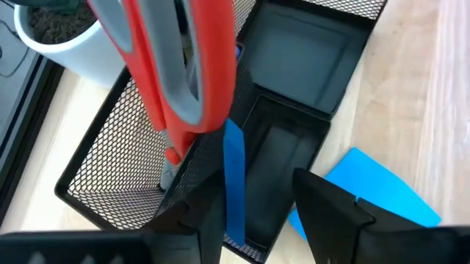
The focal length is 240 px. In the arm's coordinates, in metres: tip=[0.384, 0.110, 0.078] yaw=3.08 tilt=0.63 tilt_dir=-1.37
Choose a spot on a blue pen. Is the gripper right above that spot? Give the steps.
Blue pen: at (235, 205)
Going straight down, the gripper lands at: (269, 184)
Gap right in the image ≈ -0.008 m
Gap up in the image ≈ -0.014 m
Image right, in the arm's axes = (cos(yaw), sin(yaw)) = (cos(3.08), sin(3.08)) = (-0.998, 0.062)
Image up, in the arm's axes = (-sin(yaw), cos(yaw)) = (-0.062, -0.998)
Move = gap right × image right + gap up × image up = -0.008 × (-0.998, 0.062) + (-0.014) × (-0.062, -0.998) = (0.009, 0.013) m
Target = tip + move = (0.384, 0.110) + (0.009, 0.013) = (0.393, 0.123) m
Length of the move = √(0.009² + 0.013²) = 0.016 m
Lined up (within 0.02 m)? 0.016 < 0.02, so yes
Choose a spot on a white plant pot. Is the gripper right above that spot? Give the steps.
White plant pot: at (67, 44)
Going straight down, the gripper lands at: (269, 184)
Gap right in the image ≈ -0.137 m
Gap up in the image ≈ 0.096 m
Image right, in the arm's axes = (cos(yaw), sin(yaw)) = (cos(3.08), sin(3.08)) = (-0.998, 0.062)
Image up, in the arm's axes = (-sin(yaw), cos(yaw)) = (-0.062, -0.998)
Move = gap right × image right + gap up × image up = -0.137 × (-0.998, 0.062) + 0.096 × (-0.062, -0.998) = (0.131, -0.104) m
Target = tip + move = (0.384, 0.110) + (0.131, -0.104) = (0.515, 0.006) m
Length of the move = √(0.131² + (-0.104)²) = 0.167 m
Lined up (within 0.02 m)? 0.167 ≥ 0.02, so no
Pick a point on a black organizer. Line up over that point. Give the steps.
Black organizer: at (301, 51)
Going straight down, the gripper lands at: (269, 184)
Gap right in the image ≈ 0.031 m
Gap up in the image ≈ 0.110 m
Image right, in the arm's axes = (cos(yaw), sin(yaw)) = (cos(3.08), sin(3.08)) = (-0.998, 0.062)
Image up, in the arm's axes = (-sin(yaw), cos(yaw)) = (-0.062, -0.998)
Move = gap right × image right + gap up × image up = 0.031 × (-0.998, 0.062) + 0.110 × (-0.062, -0.998) = (-0.038, -0.108) m
Target = tip + move = (0.384, 0.110) + (-0.038, -0.108) = (0.346, 0.002) m
Length of the move = √((-0.038)² + (-0.108)²) = 0.114 m
Lined up already (within 0.02 m)? 0.114 ≥ 0.02, so no
